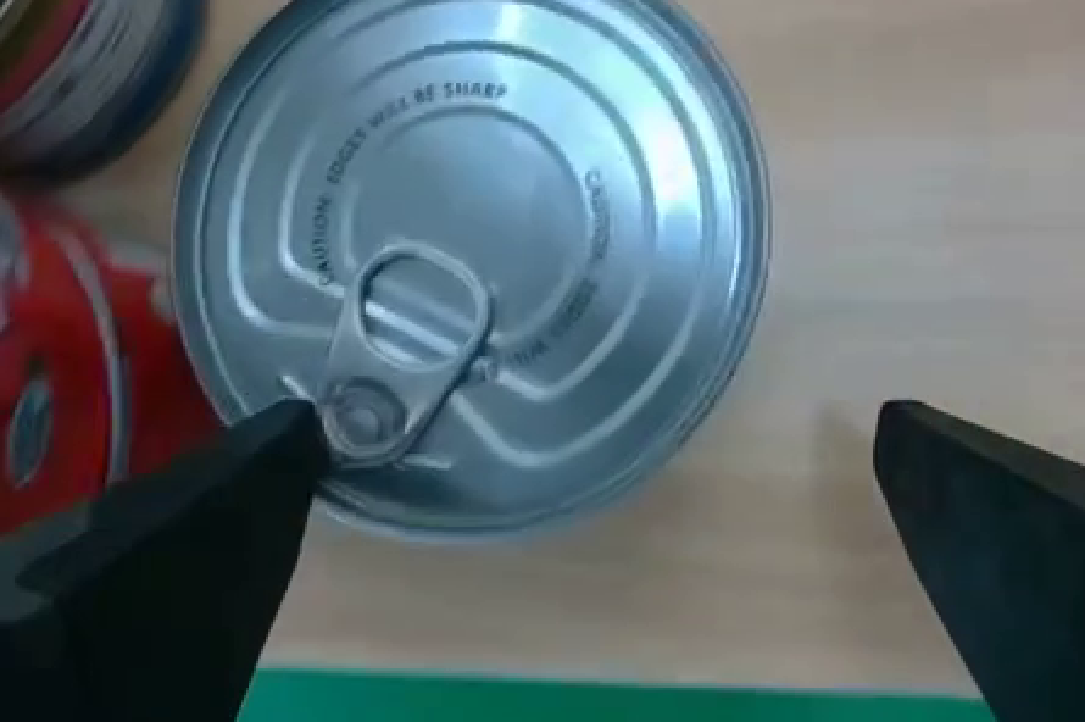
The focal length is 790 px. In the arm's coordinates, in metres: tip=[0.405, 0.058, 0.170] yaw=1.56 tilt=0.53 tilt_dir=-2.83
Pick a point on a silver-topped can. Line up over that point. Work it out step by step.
Silver-topped can: at (476, 242)
Spot straight below the gripper: (601, 434)
Gap right in the picture: about -0.014 m
Gap up in the picture: about 0.025 m
Picture right, in the arm's axes = (cos(yaw), sin(yaw)) = (cos(1.56), sin(1.56)) = (0.011, 1.000)
Picture up, in the arm's axes = (-sin(yaw), cos(yaw)) = (-1.000, 0.011)
Move = gap right * picture right + gap up * picture up = -0.014 * (0.011, 1.000) + 0.025 * (-1.000, 0.011) = (-0.025, -0.014) m
New position = tip + move = (0.405, 0.058) + (-0.025, -0.014) = (0.380, 0.044) m
Length of the move = sqrt((-0.025)^2 + (-0.014)^2) = 0.029 m
Lined up before moving (within 0.02 m)? 0.029 >= 0.02, so no
